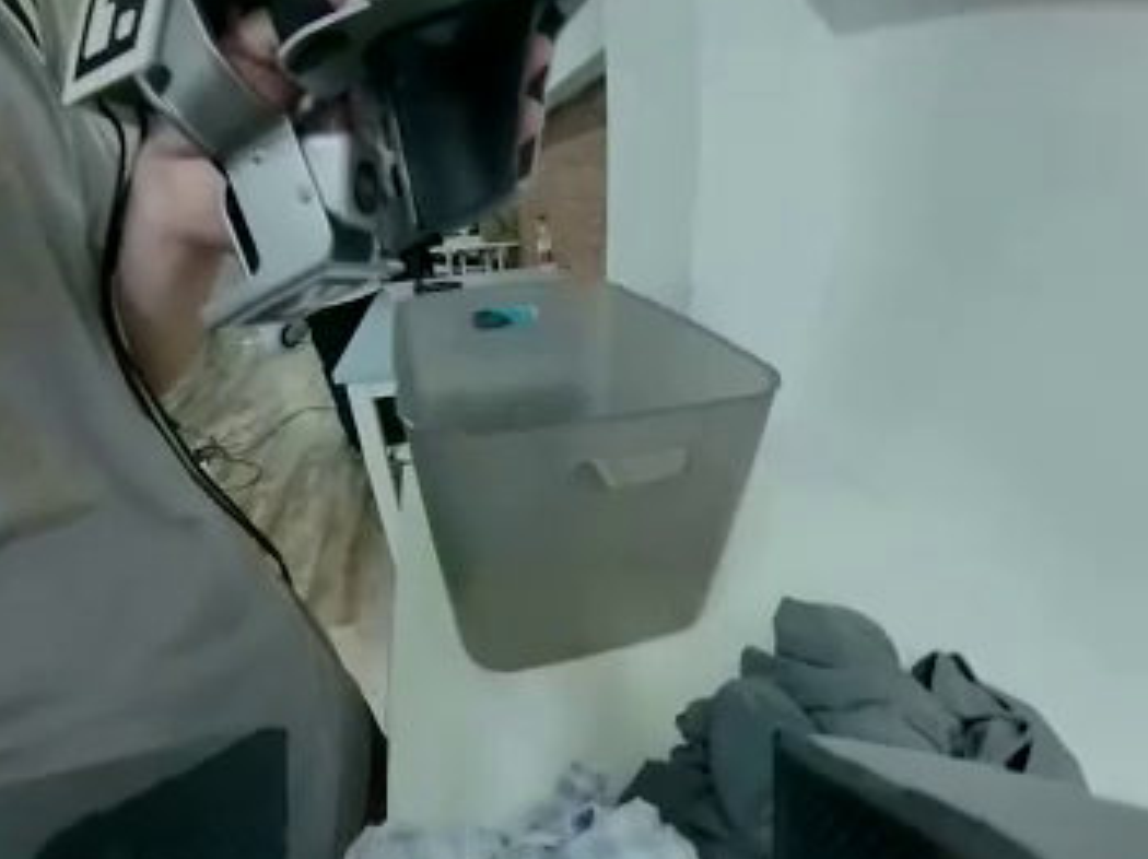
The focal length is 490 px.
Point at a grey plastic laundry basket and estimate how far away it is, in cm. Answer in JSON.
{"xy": [588, 434], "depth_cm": 27.5}
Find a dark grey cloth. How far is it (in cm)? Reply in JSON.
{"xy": [834, 670], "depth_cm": 29.3}
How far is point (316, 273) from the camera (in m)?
0.15
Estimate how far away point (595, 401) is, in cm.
63.1
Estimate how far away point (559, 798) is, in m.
0.31
